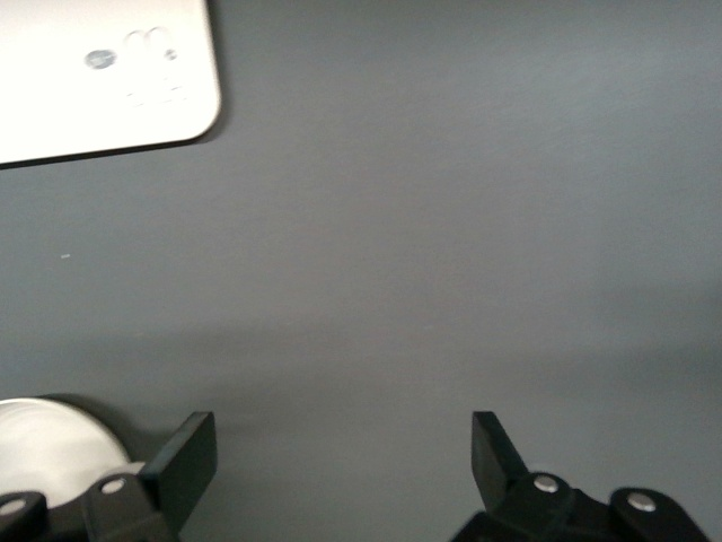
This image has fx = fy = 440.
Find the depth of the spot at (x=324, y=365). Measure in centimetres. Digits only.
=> 42.2
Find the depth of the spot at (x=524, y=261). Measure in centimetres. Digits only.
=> 39.8
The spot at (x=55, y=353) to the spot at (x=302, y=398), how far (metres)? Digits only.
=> 0.251
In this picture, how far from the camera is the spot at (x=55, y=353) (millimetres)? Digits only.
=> 431
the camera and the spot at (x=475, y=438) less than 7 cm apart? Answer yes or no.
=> No.
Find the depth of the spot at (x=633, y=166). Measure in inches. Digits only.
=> 15.0
